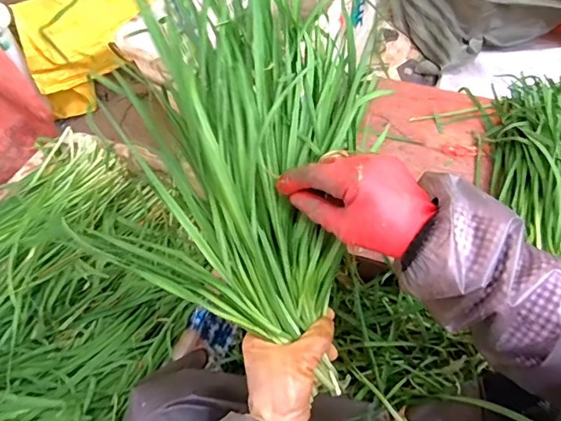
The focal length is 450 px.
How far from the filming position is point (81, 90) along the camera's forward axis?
136.9 cm

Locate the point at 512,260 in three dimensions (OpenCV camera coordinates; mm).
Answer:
(176, 36, 335)

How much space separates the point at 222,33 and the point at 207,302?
0.863 ft

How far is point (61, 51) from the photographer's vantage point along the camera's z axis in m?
1.300

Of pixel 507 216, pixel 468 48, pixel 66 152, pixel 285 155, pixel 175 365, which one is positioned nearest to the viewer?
pixel 507 216

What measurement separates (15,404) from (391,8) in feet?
4.692

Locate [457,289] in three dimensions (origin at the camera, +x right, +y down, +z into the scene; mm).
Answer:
(130, 55, 330)

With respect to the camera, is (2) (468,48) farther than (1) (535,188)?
Yes

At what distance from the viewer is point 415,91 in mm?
853

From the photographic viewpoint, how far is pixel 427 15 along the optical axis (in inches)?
55.13

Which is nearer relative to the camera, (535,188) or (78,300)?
(535,188)

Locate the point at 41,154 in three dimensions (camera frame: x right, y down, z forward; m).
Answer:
(-0.453, -0.114, 0.884)

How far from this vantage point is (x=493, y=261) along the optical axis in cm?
33.3

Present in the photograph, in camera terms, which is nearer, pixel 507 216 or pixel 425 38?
pixel 507 216

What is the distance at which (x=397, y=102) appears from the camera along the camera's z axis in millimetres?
828

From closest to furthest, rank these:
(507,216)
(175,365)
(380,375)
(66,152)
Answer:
(507,216) → (175,365) → (380,375) → (66,152)

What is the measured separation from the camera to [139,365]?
654mm

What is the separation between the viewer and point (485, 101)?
31.87 inches

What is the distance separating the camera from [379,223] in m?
0.356

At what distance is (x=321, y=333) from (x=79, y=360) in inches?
15.55

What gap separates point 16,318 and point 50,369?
10.5cm

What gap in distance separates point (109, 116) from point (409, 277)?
129.5cm

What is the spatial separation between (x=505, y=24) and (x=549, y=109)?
2.614 ft
